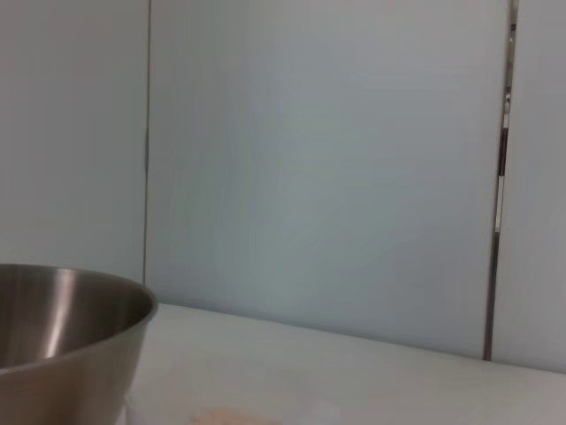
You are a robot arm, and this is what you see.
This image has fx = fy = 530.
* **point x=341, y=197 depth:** 57.9 cm.
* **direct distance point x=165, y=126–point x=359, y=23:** 26.7 cm.
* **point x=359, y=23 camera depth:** 55.6 cm.
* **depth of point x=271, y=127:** 60.7 cm.
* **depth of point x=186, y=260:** 67.1 cm.
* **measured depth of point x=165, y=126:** 66.8 cm.
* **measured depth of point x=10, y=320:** 33.8 cm.
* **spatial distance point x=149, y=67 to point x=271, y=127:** 18.5 cm.
